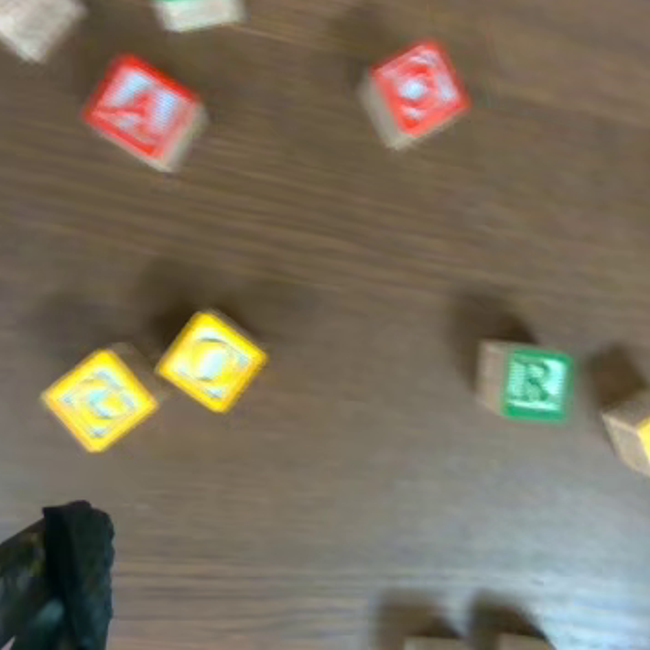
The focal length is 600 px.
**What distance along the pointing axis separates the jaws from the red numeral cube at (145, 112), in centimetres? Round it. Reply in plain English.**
The gripper's remaining advance to be level with the red numeral cube at (145, 112) is 17 centimetres.

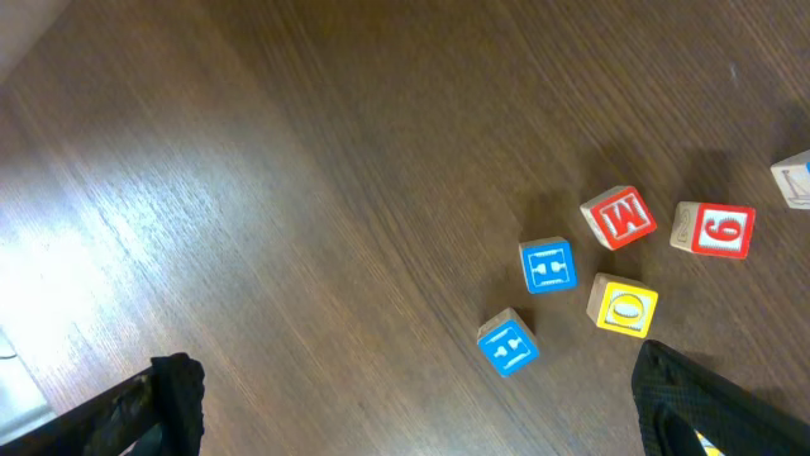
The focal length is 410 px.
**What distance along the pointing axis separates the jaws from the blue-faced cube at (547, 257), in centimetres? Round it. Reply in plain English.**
The gripper's remaining advance to be level with the blue-faced cube at (547, 257) is 16 centimetres.

